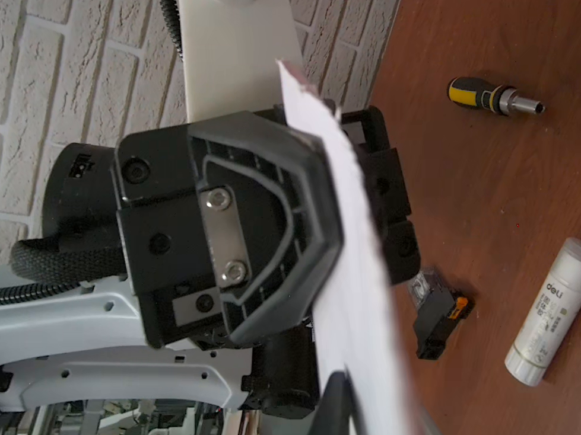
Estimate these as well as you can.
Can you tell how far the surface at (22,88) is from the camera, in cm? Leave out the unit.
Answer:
60.6
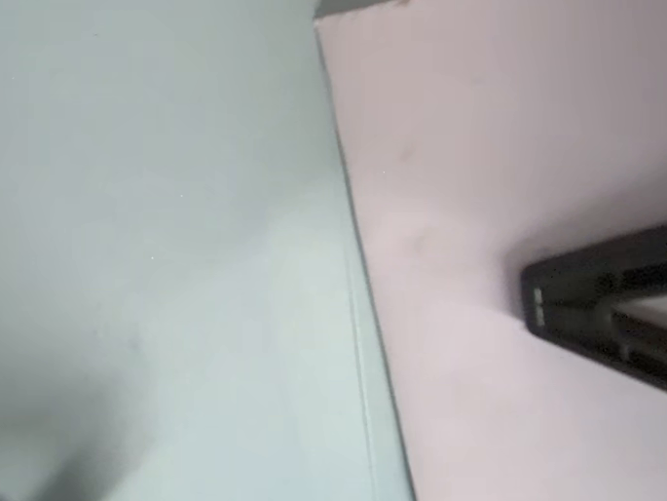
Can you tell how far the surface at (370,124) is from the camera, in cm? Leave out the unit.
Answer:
14.9
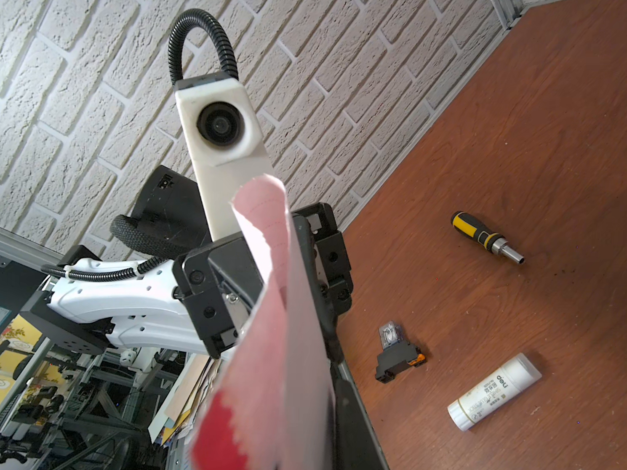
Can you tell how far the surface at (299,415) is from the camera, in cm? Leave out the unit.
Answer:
5.8
